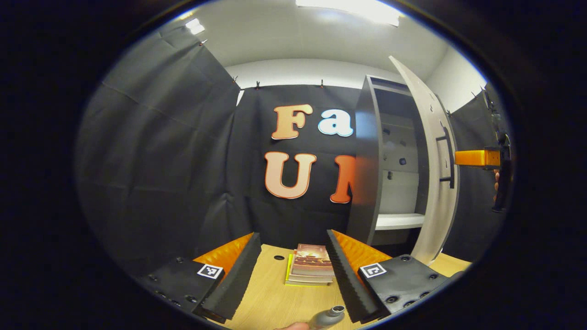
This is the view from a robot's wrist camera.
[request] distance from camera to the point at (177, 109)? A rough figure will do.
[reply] Around 18 inches.
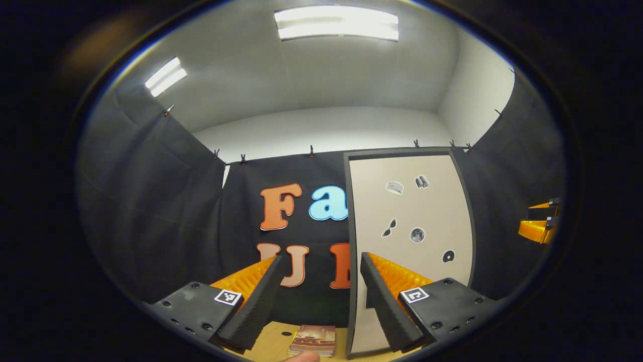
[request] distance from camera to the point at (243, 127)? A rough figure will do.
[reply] Around 68 inches.
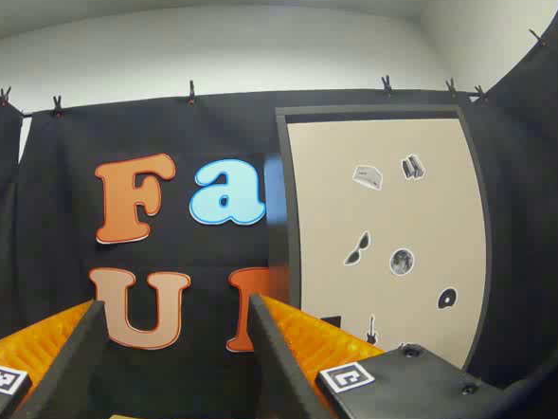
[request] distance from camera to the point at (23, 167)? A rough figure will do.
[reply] Around 21 inches.
